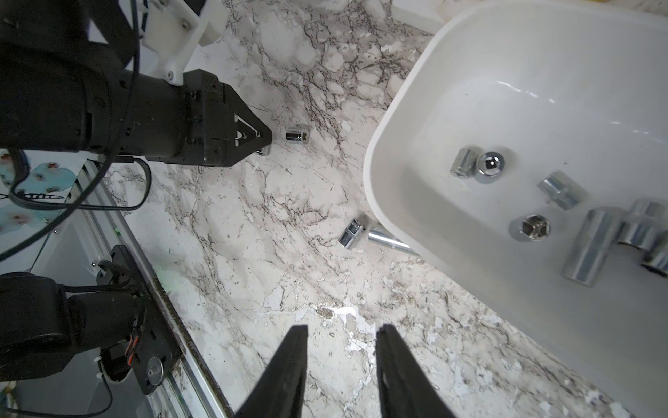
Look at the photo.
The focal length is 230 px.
**Question:** how much do i slide the jaws over and up or down so they're lined up on the small socket at 490,164
**Answer:** 4.6 in to the right, then 1.4 in up

**Question:** How deep is the small socket at 490,164 relative to the fingertips, in the gripper's pointing direction?
**Answer:** 4.4 in

